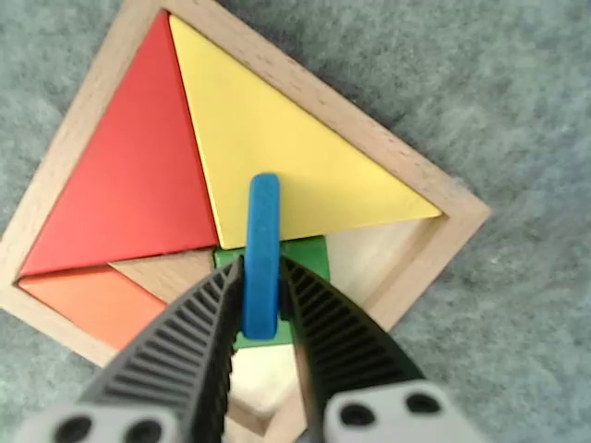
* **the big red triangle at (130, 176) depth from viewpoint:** 0.13 m.
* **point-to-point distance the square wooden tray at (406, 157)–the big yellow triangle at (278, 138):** 0.04 m.
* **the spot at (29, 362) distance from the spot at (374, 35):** 0.17 m.
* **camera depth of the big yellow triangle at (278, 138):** 0.12 m.
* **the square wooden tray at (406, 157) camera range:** 0.12 m.
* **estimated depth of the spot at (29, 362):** 0.16 m.
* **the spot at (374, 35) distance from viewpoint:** 0.12 m.
